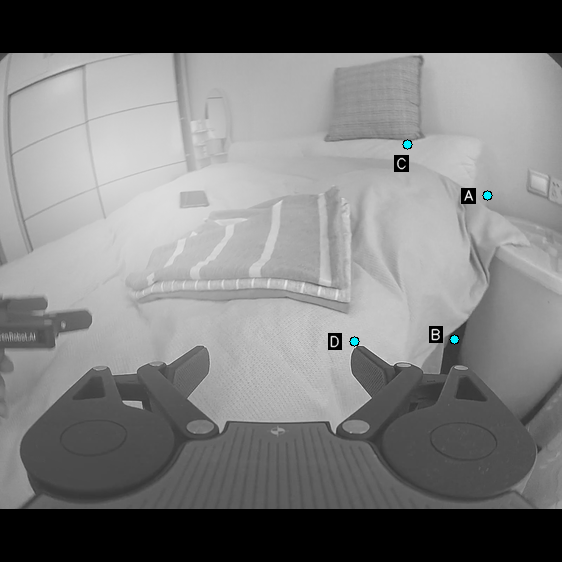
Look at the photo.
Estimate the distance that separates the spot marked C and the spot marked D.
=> 77.4 cm
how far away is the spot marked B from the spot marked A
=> 51.7 cm
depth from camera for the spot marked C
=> 70.1 cm
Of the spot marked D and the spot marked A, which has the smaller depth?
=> The spot marked D
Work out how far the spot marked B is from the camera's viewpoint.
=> 68.3 cm
